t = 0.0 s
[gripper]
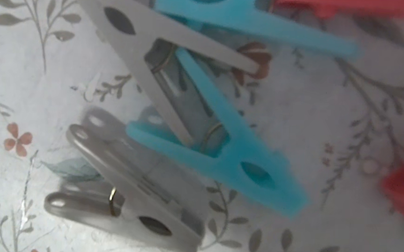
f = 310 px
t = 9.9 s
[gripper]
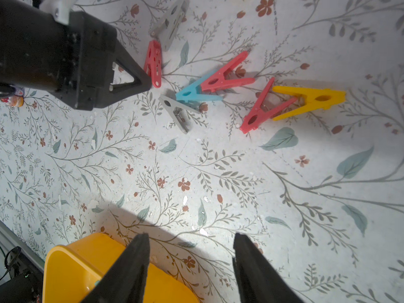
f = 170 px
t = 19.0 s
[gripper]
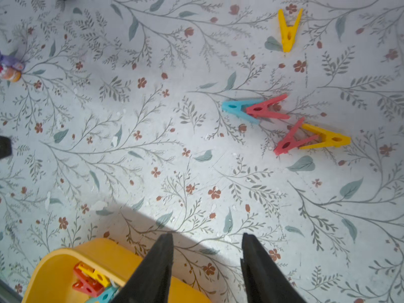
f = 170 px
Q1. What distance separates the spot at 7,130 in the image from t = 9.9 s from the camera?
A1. 38.4 cm

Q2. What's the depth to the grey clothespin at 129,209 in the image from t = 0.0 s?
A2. 10.1 cm

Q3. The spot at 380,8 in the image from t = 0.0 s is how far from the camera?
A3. 9.1 cm

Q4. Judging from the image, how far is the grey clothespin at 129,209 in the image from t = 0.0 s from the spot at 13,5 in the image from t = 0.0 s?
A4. 8.0 cm

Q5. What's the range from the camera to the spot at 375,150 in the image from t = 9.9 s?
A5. 15.4 cm

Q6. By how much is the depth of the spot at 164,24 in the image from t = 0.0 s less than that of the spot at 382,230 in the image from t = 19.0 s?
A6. 10.7 cm

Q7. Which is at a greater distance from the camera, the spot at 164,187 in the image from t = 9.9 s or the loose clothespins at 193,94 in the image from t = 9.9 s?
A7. The spot at 164,187 in the image from t = 9.9 s

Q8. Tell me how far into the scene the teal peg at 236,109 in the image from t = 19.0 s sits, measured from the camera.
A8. 23.0 cm

